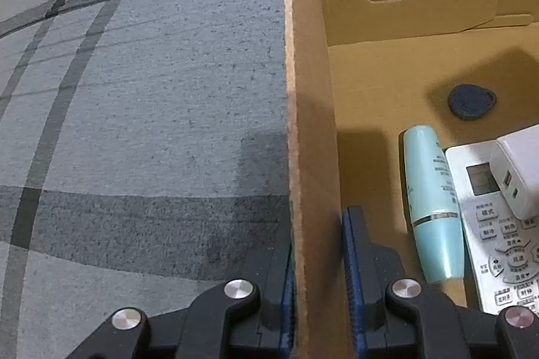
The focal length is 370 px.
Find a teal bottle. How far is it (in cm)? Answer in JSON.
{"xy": [430, 207], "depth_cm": 17.5}
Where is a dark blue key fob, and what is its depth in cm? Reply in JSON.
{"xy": [471, 101], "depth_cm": 22.7}
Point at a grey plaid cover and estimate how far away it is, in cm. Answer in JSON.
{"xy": [117, 70], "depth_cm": 30.3}
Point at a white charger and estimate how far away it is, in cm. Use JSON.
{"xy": [534, 177], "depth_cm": 15.3}
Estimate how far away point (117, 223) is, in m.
0.224
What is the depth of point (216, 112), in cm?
26.0
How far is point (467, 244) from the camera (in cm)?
17.2
